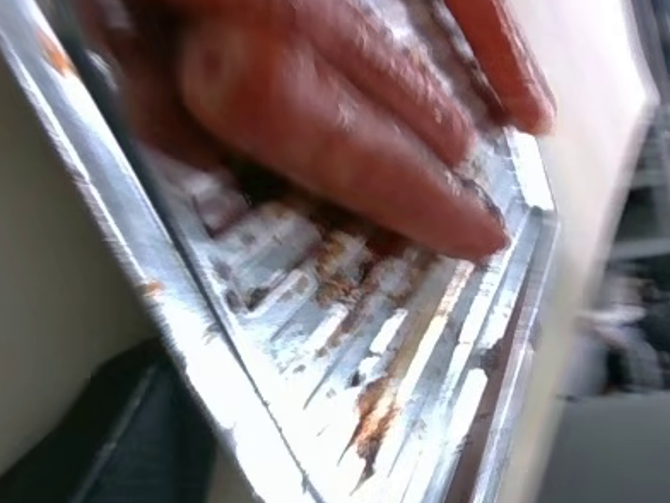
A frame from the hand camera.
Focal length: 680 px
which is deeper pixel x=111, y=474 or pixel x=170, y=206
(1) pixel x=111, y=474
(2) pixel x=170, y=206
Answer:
(2) pixel x=170, y=206
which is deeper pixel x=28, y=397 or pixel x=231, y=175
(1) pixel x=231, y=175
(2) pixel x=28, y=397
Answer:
(1) pixel x=231, y=175
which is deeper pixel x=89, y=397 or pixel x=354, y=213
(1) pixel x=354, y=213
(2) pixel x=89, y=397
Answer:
(1) pixel x=354, y=213
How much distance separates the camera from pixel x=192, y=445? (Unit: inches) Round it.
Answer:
3 in
